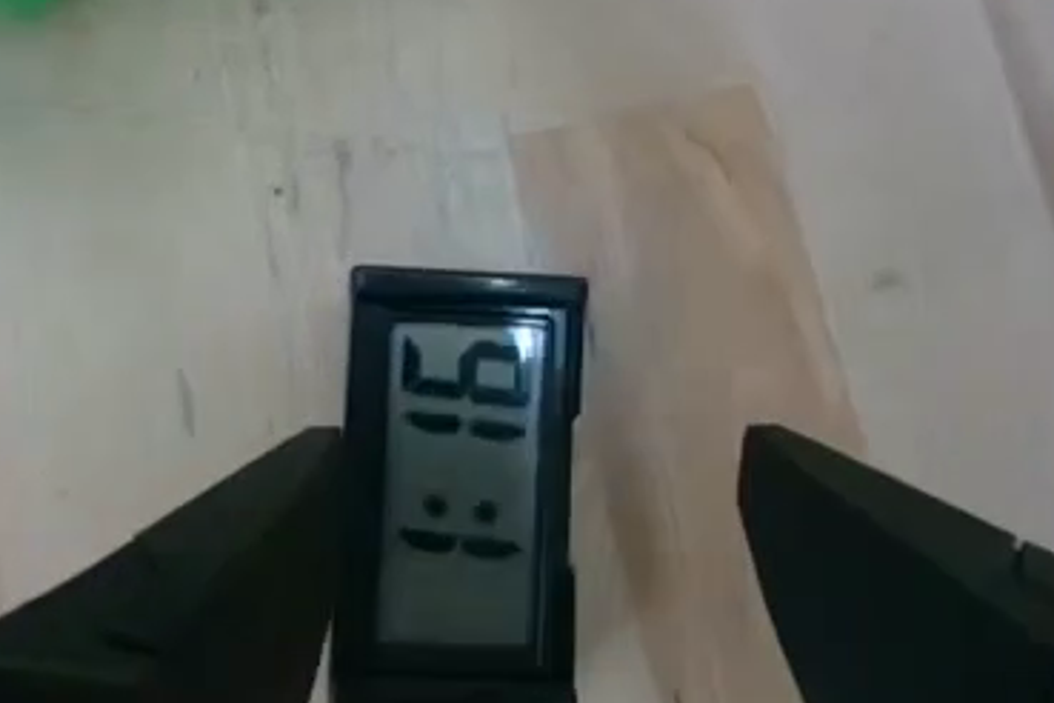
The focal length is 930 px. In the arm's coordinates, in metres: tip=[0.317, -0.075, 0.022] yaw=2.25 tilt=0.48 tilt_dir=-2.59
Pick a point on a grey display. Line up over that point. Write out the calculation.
Grey display: pixel (464, 487)
Spot straight below the gripper: (537, 455)
Error right in the picture ≈ -0.010 m
Error up in the picture ≈ -0.004 m
Picture right, in the arm's axes = (cos(yaw), sin(yaw)) = (cos(2.25), sin(2.25)) = (-0.628, 0.778)
Picture up, in the arm's axes = (-sin(yaw), cos(yaw)) = (-0.778, -0.628)
Move = error right × picture right + error up × picture up = -0.010 × (-0.628, 0.778) + (-0.004) × (-0.778, -0.628) = (0.009, -0.005) m
Goal = tip + move = (0.317, -0.075) + (0.009, -0.005) = (0.326, -0.080) m
Length of the move = √(0.009² + (-0.005)²) = 0.010 m
Already lined up (within 0.02 m)? 0.010 < 0.02, so yes
